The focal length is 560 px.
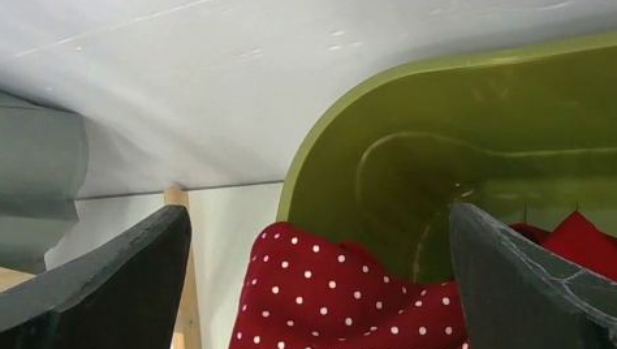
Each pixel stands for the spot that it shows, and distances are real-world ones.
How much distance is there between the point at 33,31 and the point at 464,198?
0.302 m

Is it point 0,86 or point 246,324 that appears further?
point 0,86

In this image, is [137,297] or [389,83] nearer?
[137,297]

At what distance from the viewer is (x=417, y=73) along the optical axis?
0.284 meters

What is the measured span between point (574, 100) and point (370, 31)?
110 mm

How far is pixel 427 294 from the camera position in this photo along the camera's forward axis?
25.6 cm

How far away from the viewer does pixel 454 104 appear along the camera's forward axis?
0.305 meters

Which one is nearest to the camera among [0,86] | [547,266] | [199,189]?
[547,266]

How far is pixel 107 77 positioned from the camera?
0.378m

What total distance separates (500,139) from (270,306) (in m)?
0.173

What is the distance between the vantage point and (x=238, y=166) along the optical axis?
50.0cm

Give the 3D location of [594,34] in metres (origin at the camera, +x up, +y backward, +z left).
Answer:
(0.062, -0.244, -0.128)

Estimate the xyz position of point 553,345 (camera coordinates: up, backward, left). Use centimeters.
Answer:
(-2.5, -8.3, -3.6)

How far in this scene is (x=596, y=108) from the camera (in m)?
0.285

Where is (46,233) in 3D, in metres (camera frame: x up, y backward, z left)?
(-0.047, -0.455, 0.209)

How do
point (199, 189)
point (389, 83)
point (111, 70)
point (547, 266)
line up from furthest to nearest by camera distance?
point (199, 189) > point (111, 70) > point (389, 83) > point (547, 266)

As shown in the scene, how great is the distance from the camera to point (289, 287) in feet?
0.862

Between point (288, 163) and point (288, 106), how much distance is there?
105 millimetres

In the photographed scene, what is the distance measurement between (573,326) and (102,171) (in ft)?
1.783

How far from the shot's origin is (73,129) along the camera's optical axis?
0.448 meters

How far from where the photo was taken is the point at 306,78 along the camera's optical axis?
346 millimetres

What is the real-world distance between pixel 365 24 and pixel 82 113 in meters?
0.258
